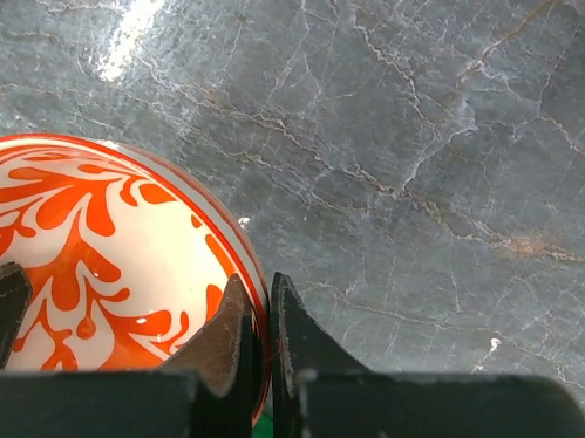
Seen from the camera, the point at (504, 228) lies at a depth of 21 cm.
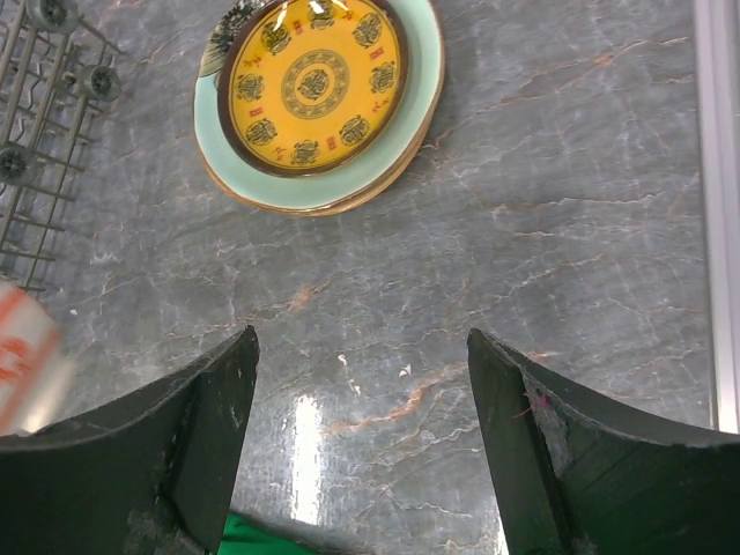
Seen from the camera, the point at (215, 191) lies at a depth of 38 cm.
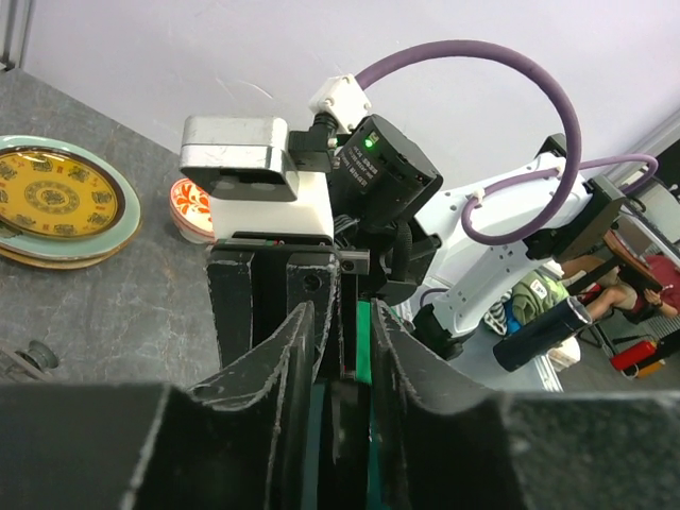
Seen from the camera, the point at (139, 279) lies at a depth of 53 cm.
